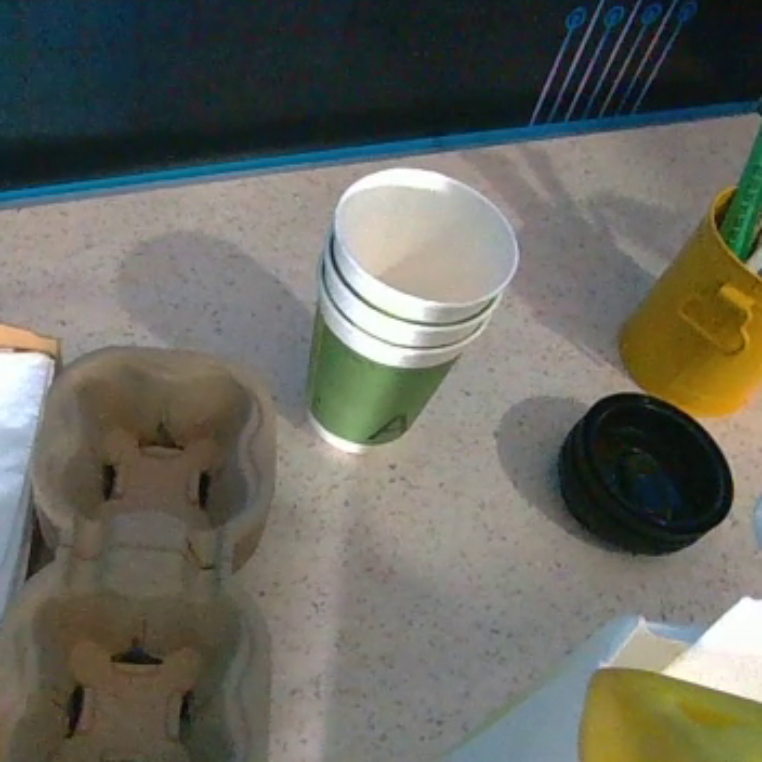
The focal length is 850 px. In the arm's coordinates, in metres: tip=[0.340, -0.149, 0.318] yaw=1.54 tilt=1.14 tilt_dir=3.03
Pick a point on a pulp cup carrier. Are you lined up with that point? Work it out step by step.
Pulp cup carrier: at (135, 620)
Going straight down, the gripper lands: below the image
Offset right in the image ≈ -0.021 m
Offset up in the image ≈ 0.110 m
Image right, in the arm's axes = (cos(yaw), sin(yaw)) = (cos(1.54), sin(1.54)) = (0.031, 1.000)
Image up, in the arm's axes = (-sin(yaw), cos(yaw)) = (-1.000, 0.031)
Move = offset right × image right + offset up × image up = -0.021 × (0.031, 1.000) + 0.110 × (-1.000, 0.031) = (-0.111, -0.018) m
Target = tip + move = (0.340, -0.149) + (-0.111, -0.018) = (0.229, -0.167) m
Distance to move = √((-0.111)² + (-0.018)²) = 0.112 m
Lined up (within 0.02 m)? 0.112 ≥ 0.02, so no
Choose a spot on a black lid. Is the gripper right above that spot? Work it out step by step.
Black lid: at (646, 470)
Going straight down, the gripper lands: below the image
Offset right in the image ≈ 0.254 m
Offset up in the image ≈ 0.236 m
Image right, in the arm's axes = (cos(yaw), sin(yaw)) = (cos(1.54), sin(1.54)) = (0.031, 1.000)
Image up, in the arm's axes = (-sin(yaw), cos(yaw)) = (-1.000, 0.031)
Move = offset right × image right + offset up × image up = 0.254 × (0.031, 1.000) + 0.236 × (-1.000, 0.031) = (-0.228, 0.261) m
Target = tip + move = (0.340, -0.149) + (-0.228, 0.261) = (0.112, 0.112) m
Distance to move = √((-0.228)² + 0.261²) = 0.347 m
Lined up (within 0.02 m)? 0.347 ≥ 0.02, so no
